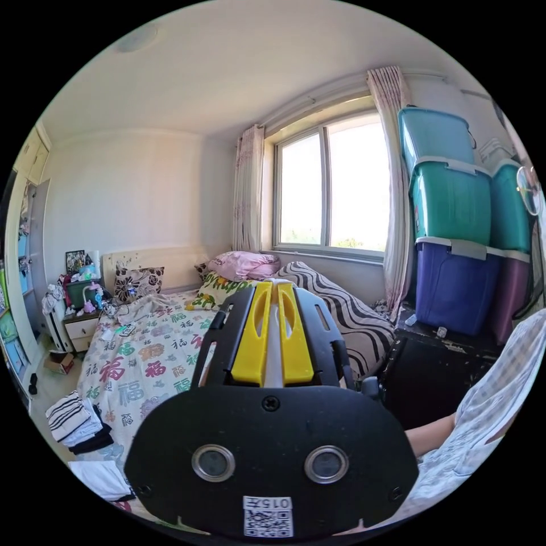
**What's the distance to point <182, 152> from the camera position in m? Round it.**
1.8 meters

**Can you tell if point <261, 263> is closer to the camera than point <263, 245>? Reply YES or NO.**
YES

**How much distance separates the camera from point <348, 263> in m? Round it.**
1.3 meters

**how far away is point <263, 225> from point <244, 219>
(in m) Round it.**
0.3 meters

**Range to point <244, 219> in m? Round it.**
2.2 meters

**Need depth of point <263, 225> from the camera. (in m) Round it.**
2.1 meters

